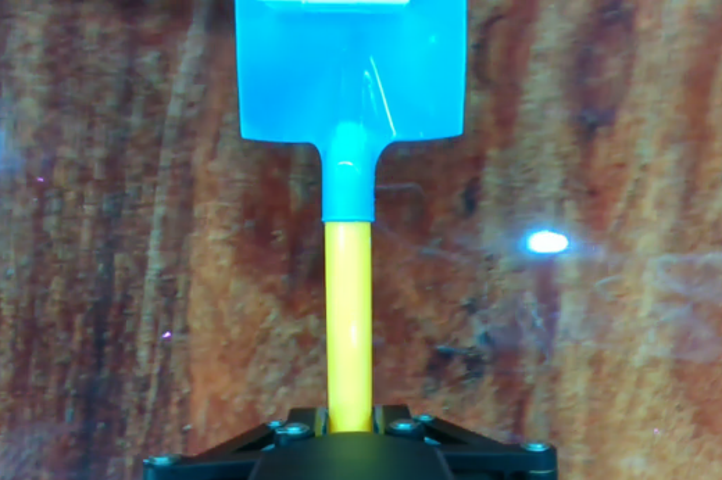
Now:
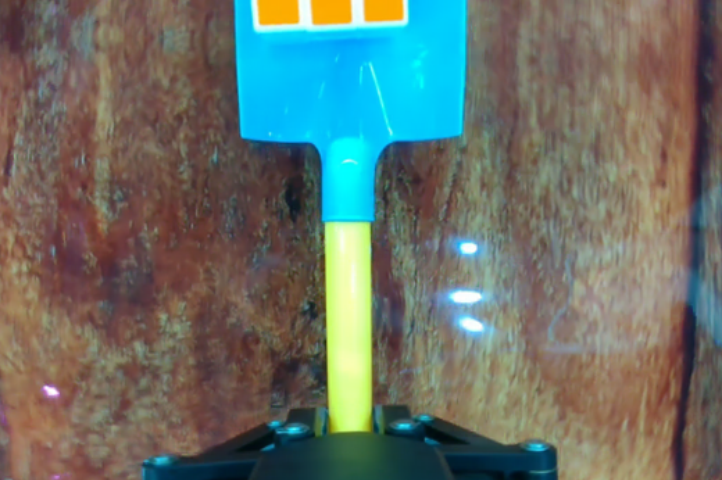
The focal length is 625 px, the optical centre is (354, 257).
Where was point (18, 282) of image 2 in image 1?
[212, 249]
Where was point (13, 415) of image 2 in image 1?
[195, 367]
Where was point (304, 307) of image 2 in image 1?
[465, 301]
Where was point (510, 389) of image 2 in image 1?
[651, 403]
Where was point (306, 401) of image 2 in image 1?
[455, 390]
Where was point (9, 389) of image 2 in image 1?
[194, 343]
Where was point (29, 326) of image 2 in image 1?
[218, 290]
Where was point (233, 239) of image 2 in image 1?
[407, 231]
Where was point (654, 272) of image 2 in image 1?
out of view
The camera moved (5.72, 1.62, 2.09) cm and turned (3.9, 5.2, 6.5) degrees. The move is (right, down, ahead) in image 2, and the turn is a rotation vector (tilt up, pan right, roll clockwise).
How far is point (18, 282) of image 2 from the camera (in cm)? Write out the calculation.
In image 1: (212, 249)
Lens distortion: small
Corrected for the turn = (212, 249) rotated by (-3.9, -5.2, -6.5) degrees = (153, 312)
Parallax in x = 153 - 18 = 135 px
Pixels from centre = 153 - 354 = -201 px
Depth = (focal length * move right - pixels from centre * move ahead) / parallax = (625 * 5.72 - (-201) * 2.09) / 135 = (3575 - (-420.09)) / 135 = 3995.09 / 135 = 29.6 cm
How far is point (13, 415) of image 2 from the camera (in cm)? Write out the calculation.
In image 1: (195, 367)
Lens distortion: small
Corrected for the turn = (195, 367) rotated by (-3.9, -5.2, -6.5) degrees = (147, 437)
Parallax in x = 147 - 13 = 134 px
Pixels from centre = 147 - 354 = -207 px
Depth = (focal length * move right - pixels from centre * move ahead) / parallax = (625 * 5.72 - (-207) * 2.09) / 134 = (3575 - (-432.63)) / 134 = 4007.63 / 134 = 29.9 cm
